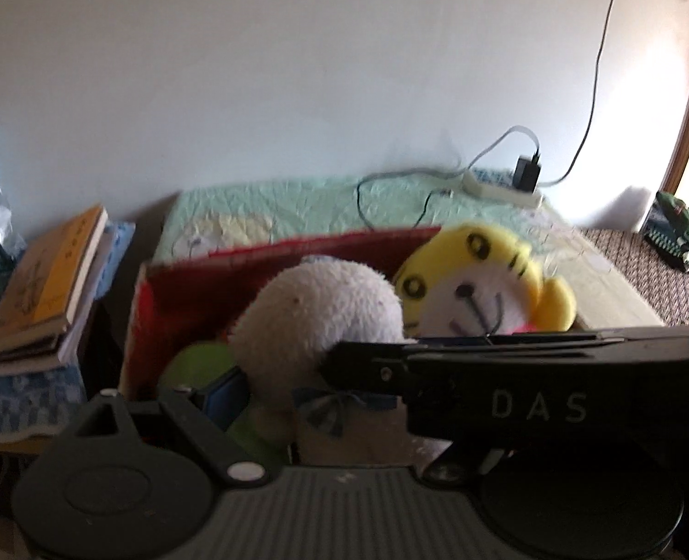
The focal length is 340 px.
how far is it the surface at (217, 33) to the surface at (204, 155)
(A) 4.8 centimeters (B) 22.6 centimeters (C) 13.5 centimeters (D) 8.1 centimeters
B
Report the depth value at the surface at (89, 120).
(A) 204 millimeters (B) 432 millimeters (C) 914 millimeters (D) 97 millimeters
B
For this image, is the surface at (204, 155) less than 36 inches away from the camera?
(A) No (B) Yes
B
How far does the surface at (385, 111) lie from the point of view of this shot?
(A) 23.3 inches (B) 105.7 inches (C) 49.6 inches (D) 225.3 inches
A
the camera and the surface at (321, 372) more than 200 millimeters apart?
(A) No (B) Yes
A
